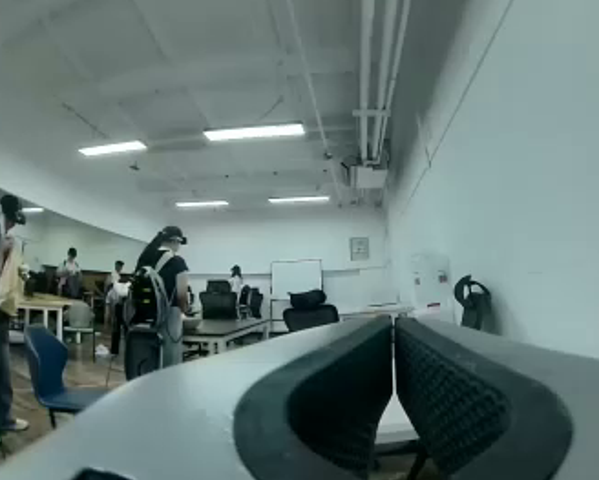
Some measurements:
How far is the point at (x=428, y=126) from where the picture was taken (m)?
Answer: Close to 2.132 meters.
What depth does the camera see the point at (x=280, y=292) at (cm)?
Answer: Its depth is about 608.1 centimeters.
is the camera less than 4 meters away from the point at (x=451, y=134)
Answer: yes
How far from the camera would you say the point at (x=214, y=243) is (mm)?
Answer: Looks like 6379 millimeters.
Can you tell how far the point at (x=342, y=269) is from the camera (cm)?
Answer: Maybe 570.4 centimeters.
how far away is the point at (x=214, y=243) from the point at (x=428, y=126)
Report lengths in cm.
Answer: Close to 531.7 centimeters.
